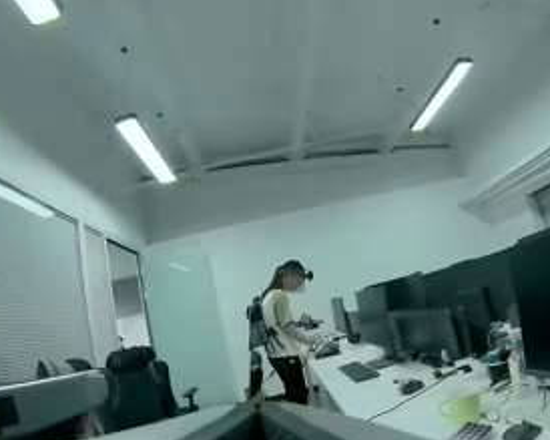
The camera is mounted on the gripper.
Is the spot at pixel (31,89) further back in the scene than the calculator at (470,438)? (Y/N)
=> Y
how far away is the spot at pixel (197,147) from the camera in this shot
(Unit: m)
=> 4.101 m or so.
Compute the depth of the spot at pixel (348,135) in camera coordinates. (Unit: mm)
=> I'd say 4107 mm.
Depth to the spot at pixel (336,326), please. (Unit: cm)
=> About 266.9 cm from the camera.
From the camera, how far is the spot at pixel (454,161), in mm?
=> Approximately 4724 mm.
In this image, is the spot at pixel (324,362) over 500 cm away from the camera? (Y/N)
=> N
